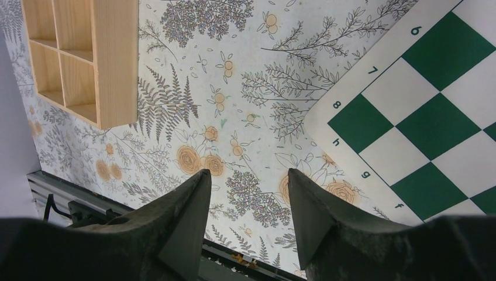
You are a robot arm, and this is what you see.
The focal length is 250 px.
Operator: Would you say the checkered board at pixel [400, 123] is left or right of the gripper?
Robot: My answer: right.
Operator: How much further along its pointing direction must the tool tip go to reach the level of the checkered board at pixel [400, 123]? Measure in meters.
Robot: 0.056 m or so.
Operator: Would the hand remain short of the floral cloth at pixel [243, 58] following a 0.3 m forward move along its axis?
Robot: no
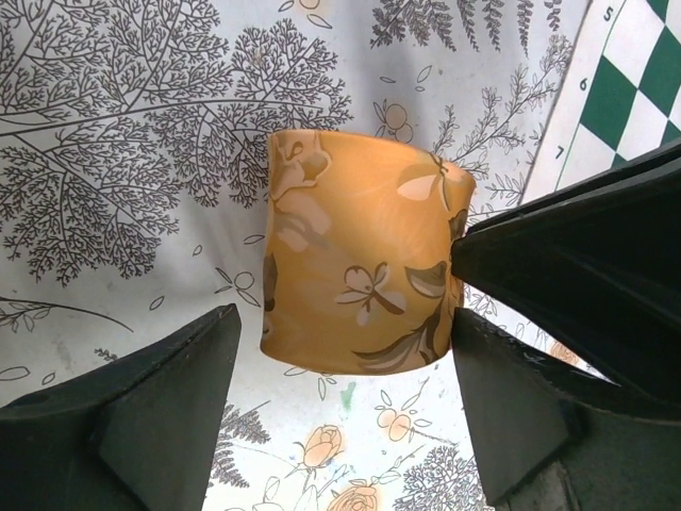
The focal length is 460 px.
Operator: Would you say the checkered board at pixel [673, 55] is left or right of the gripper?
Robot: My answer: right.
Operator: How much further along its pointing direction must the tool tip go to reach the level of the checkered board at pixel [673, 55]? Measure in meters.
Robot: 0.175 m or so.
